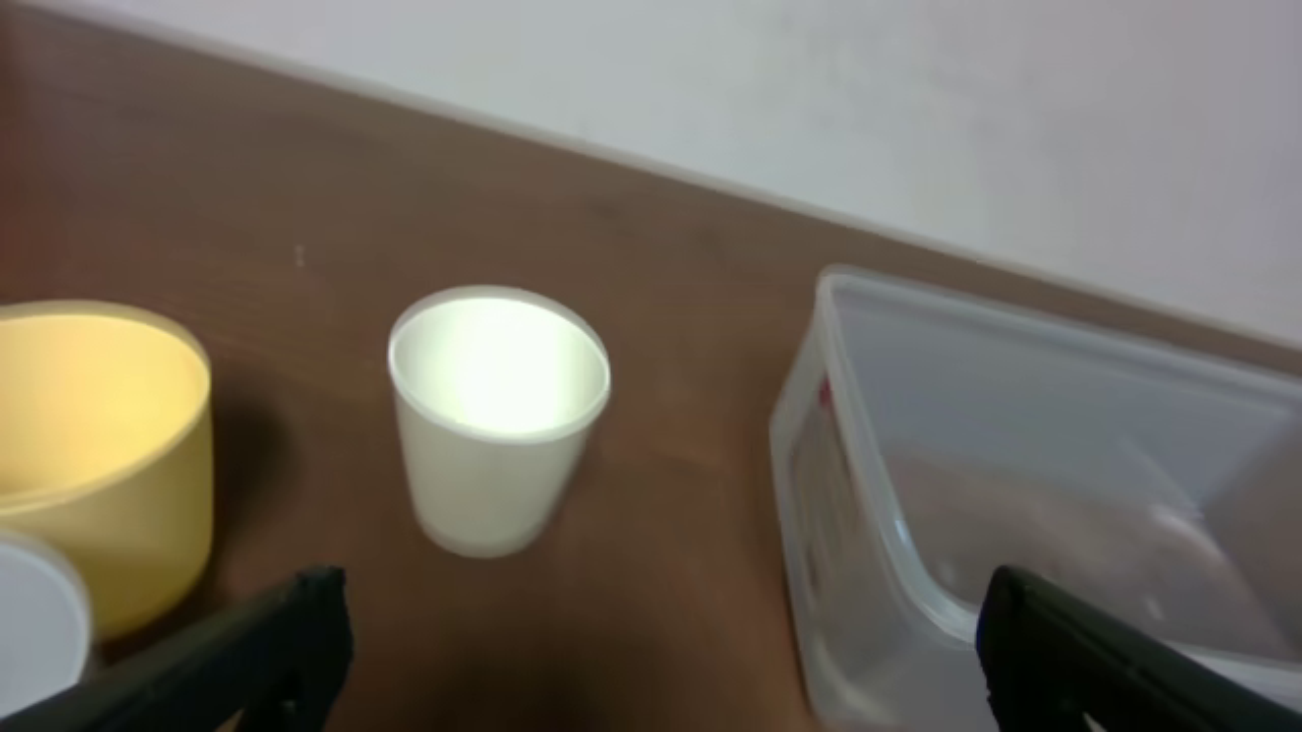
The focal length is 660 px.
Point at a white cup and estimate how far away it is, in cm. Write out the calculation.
Location: (499, 364)
Edge pixels: (486, 288), (527, 543)
Apparent size = √((527 − 486)² + (543 − 288)²) = 258 px
Real size ≈ 10.4 cm
Depth = focal length × real size / apparent size = 660 × 10.4 / 258 = 26.6 cm
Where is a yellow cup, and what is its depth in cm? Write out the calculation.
Location: (106, 423)
Edge pixels: (106, 303), (106, 637)
Apparent size = 637 − 303 = 334 px
Real size ≈ 10.4 cm
Depth = focal length × real size / apparent size = 660 × 10.4 / 334 = 20.6 cm
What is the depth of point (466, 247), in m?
0.43
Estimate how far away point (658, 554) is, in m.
0.29
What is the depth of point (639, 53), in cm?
51.3
